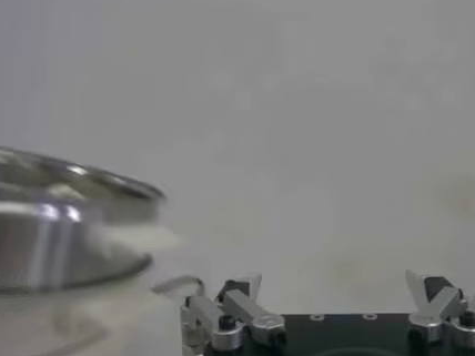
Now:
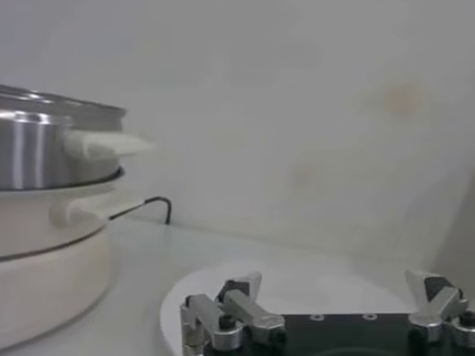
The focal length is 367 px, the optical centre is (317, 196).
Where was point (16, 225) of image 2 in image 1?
[19, 332]
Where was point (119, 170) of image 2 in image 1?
[151, 262]
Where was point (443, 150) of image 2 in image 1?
out of view
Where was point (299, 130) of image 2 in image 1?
[348, 221]
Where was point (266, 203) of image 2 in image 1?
[306, 296]
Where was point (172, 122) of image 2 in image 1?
[220, 202]
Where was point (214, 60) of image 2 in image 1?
[269, 144]
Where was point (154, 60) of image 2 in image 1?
[211, 141]
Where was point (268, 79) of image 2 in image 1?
[320, 166]
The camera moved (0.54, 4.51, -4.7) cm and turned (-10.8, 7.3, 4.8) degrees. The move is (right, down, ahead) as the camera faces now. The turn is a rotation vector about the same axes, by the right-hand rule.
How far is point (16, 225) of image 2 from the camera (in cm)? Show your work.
In image 1: (19, 332)
Lens distortion: too large to triangulate
Depth ≈ 29.3 cm
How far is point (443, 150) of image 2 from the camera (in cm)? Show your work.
In image 1: out of view, so can't triangulate
Depth ≈ 72.0 cm
